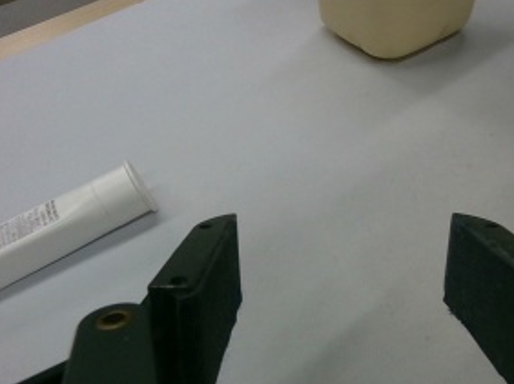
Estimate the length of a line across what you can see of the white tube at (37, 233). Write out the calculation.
True span ≈ 2.4 cm
Opposite edges: (27, 212), (52, 261)
Apparent span = sqrt((52 - 27)^2 + (261 - 212)^2) = 55 px
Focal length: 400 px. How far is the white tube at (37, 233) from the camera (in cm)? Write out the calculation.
Distance from the camera = focal length * true span / apparent span = 400 * 2.4 / 55 = 17.5 cm
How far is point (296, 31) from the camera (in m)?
0.289
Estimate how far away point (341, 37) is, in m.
0.279
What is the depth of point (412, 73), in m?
0.246
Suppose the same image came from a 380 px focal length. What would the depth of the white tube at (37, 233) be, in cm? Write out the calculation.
Distance from the camera = focal length * true span / apparent span = 380 * 2.4 / 55 = 16.6 cm
